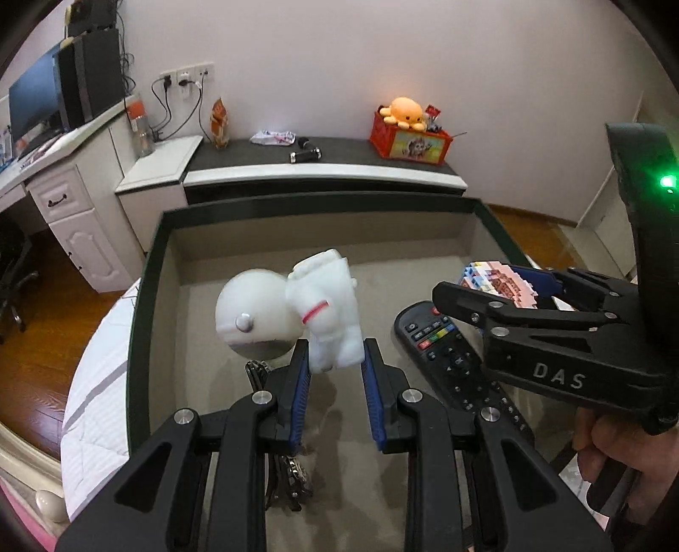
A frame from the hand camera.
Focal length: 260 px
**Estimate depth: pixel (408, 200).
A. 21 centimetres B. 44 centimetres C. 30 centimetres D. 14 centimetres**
A

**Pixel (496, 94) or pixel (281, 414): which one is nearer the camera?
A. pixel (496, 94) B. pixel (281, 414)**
B

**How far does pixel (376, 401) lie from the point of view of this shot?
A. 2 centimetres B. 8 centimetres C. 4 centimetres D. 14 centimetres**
B

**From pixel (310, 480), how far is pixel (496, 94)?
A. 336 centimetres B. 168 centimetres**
B

